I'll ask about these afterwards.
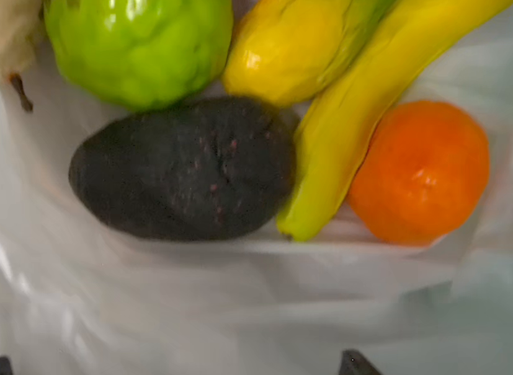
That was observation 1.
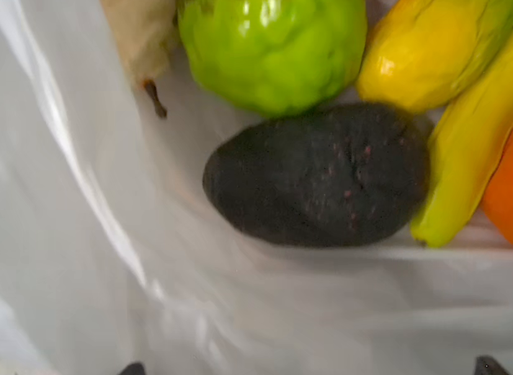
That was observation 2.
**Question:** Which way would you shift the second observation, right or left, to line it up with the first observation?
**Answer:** left

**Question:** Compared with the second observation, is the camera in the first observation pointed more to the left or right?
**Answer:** right

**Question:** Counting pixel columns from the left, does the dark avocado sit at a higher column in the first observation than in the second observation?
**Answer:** no

